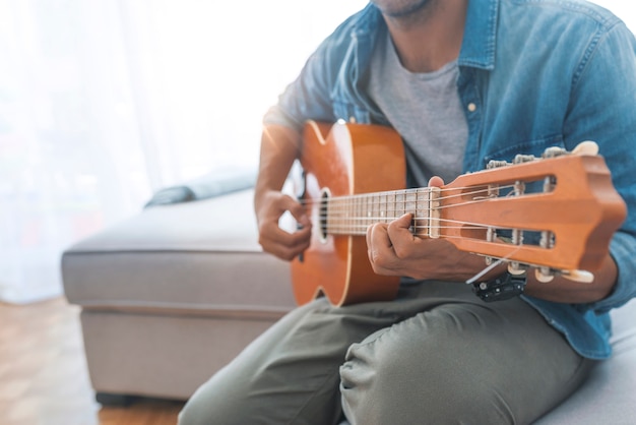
Q1. Depth to the gray t-shirt, please. Answer in metres.
A1. Around 1.74 m.

Q2. what is distance of the sofa cushion located at 180,261 to the camera
Answer in metres.
A2. 2.29 m.

Q3. Relative to the acoustic guitar located at 459,213, how far back does the point at 255,322 sit? Answer in metres.
A3. 0.97 m.

